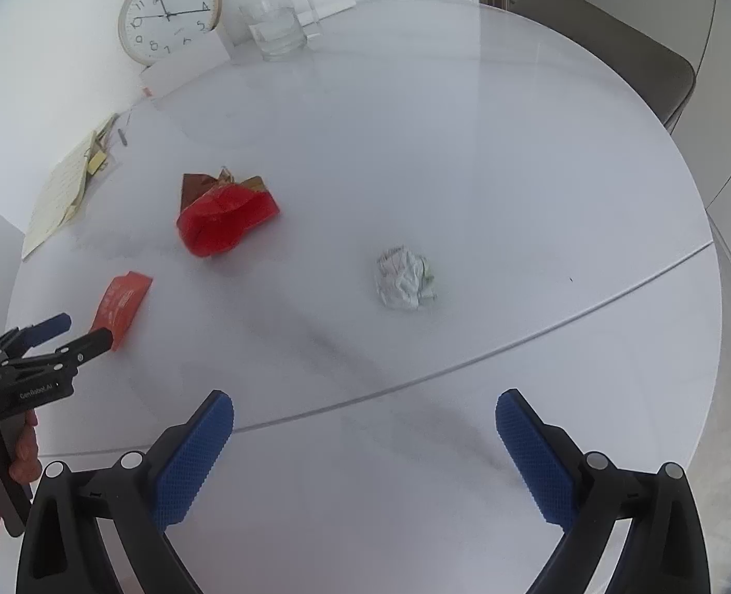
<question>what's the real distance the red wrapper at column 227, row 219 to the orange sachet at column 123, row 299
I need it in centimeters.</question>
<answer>13 cm.</answer>
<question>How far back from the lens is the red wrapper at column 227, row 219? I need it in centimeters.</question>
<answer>24 cm.</answer>
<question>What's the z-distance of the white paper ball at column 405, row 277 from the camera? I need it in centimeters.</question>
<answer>19 cm.</answer>
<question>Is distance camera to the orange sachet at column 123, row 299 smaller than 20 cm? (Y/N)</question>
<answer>N.</answer>
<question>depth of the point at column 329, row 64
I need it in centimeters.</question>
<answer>37 cm.</answer>
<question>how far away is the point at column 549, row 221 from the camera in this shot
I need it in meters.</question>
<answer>0.21 m.</answer>
